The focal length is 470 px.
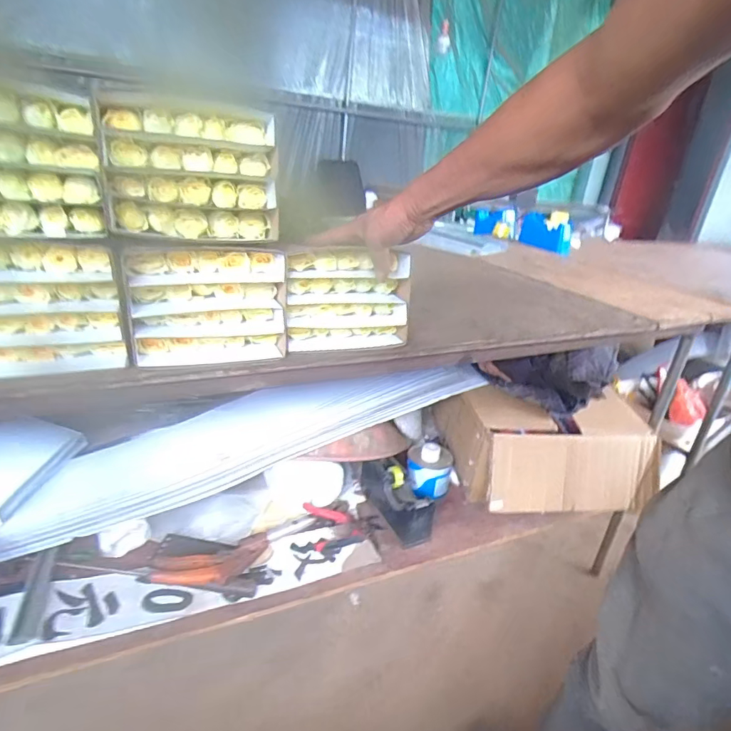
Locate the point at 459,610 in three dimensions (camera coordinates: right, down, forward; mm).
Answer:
(223, 583, 1125)

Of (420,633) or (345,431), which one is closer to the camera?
(345,431)

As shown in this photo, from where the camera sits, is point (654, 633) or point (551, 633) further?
point (551, 633)

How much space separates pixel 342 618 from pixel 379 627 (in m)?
0.086

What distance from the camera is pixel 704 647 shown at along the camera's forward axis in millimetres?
472

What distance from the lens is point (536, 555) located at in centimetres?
129.3

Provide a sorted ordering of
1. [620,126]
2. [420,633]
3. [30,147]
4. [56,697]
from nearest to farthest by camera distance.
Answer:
[620,126] < [30,147] < [56,697] < [420,633]

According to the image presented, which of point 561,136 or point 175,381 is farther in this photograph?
point 175,381

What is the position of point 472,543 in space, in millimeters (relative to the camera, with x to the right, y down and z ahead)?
(205, 340, 903)

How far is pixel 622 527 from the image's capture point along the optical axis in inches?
50.19

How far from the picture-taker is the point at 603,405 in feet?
3.313

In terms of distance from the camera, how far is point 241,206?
561mm

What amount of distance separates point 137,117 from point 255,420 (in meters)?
0.533

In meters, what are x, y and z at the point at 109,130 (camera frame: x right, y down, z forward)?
(-0.254, -0.234, 0.470)

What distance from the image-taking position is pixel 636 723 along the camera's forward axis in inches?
21.10

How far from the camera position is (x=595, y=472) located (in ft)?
2.997

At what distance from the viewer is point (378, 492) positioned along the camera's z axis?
1033 millimetres

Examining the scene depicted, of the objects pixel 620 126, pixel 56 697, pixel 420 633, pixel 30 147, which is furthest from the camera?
pixel 420 633

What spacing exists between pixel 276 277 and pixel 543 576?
1.078 m

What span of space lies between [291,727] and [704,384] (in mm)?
1570

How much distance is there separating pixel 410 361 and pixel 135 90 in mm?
2495

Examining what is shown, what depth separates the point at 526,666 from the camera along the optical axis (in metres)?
1.014

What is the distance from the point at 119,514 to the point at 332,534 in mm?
366
